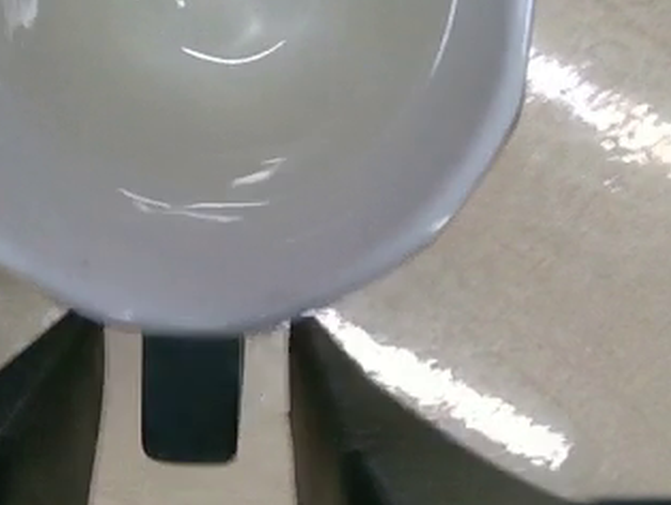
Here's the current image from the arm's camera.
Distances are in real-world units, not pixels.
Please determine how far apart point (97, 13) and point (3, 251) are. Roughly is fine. 34 mm
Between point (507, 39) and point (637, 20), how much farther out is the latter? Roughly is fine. 119 mm
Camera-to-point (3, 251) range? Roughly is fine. 90 mm
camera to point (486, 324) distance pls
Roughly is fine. 228 mm
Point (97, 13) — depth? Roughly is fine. 103 mm
